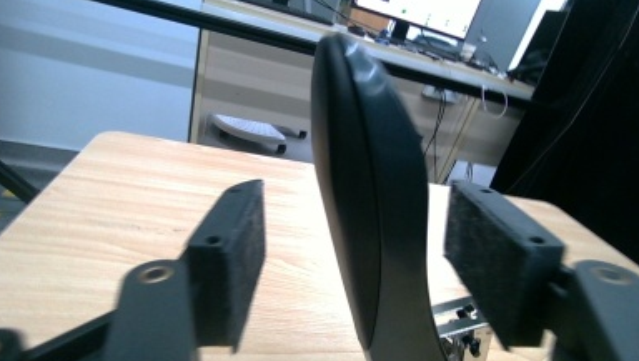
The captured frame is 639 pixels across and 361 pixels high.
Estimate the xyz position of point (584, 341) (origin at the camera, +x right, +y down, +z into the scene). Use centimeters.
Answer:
(4.2, 2.6, 5.7)

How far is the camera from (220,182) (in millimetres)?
451

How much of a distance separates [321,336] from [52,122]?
4.860 feet

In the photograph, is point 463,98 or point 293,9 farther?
point 293,9

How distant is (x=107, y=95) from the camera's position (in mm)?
1312

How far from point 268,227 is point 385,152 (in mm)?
330

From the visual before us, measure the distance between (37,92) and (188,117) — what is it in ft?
1.686

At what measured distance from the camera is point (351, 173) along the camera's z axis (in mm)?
66

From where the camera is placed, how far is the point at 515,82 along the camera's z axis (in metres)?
1.531

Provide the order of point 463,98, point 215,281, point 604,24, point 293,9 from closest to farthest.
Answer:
1. point 215,281
2. point 604,24
3. point 463,98
4. point 293,9

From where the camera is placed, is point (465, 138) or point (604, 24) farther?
point (465, 138)

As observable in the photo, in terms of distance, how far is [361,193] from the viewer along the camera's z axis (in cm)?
6.5

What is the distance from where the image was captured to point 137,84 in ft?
4.296

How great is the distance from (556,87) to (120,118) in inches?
63.84

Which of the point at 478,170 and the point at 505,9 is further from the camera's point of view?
the point at 505,9

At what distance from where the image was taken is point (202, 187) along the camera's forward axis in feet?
1.409

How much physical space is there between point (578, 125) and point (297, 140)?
55.98 inches

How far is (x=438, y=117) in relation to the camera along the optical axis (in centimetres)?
159.5

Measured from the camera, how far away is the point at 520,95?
133.2 centimetres

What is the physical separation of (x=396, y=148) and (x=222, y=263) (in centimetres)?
4.2

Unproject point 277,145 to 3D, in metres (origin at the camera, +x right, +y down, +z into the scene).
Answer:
(-0.239, -0.196, 2.040)

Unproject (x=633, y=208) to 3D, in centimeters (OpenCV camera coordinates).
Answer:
(104.8, 9.5, 119.8)

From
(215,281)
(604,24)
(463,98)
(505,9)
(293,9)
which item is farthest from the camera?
(505,9)
